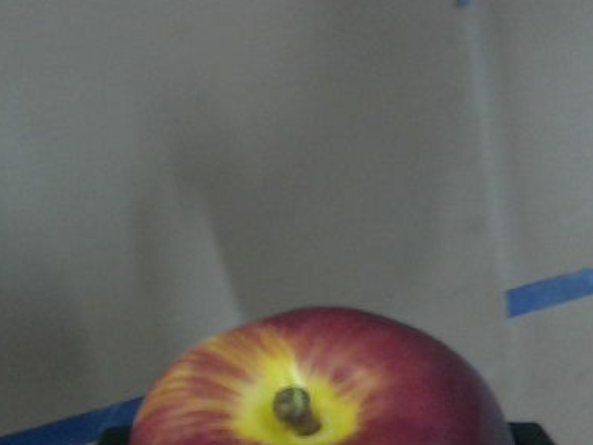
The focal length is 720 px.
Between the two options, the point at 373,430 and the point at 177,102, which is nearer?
the point at 373,430

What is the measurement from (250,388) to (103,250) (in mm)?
89

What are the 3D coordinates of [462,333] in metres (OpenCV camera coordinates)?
(0.055, 0.037, 0.246)

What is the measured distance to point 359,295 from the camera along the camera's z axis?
9.29 inches

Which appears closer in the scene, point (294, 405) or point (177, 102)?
point (294, 405)

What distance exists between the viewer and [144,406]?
0.150 m

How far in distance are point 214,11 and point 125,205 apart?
0.208 feet

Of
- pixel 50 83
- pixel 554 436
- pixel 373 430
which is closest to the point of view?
pixel 373 430

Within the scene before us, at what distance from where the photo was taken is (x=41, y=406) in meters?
0.222

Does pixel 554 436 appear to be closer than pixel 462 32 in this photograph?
No

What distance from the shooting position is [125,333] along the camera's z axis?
223 mm

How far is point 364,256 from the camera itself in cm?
23.4

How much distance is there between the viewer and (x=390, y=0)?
8.64 inches

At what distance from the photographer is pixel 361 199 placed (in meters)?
0.230

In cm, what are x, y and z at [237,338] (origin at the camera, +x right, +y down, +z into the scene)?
(-1.3, 2.5, 15.7)

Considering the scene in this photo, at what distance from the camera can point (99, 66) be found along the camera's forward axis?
0.206m

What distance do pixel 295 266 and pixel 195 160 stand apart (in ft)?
0.152

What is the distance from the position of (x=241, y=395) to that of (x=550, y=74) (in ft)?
0.499

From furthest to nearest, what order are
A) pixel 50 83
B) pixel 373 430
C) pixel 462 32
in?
pixel 462 32, pixel 50 83, pixel 373 430

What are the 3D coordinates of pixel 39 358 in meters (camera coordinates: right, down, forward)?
(-0.078, 0.041, 0.220)

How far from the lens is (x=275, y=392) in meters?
0.146

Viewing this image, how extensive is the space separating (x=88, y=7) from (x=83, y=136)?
0.122 feet

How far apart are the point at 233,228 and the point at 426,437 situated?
0.346ft
